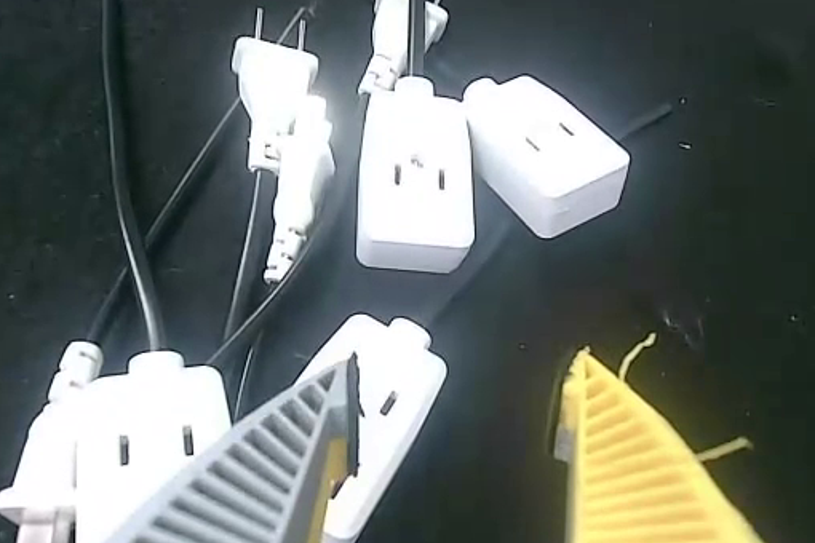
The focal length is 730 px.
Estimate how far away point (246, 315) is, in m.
0.188
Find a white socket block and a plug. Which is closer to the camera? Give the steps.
White socket block: pixel (401, 372), depth: about 17.1 cm
Plug: pixel (556, 170), depth: about 20.2 cm
Compare the depths: 17.1 < 20.2
Answer: white socket block
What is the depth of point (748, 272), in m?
0.229
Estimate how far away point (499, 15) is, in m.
0.272
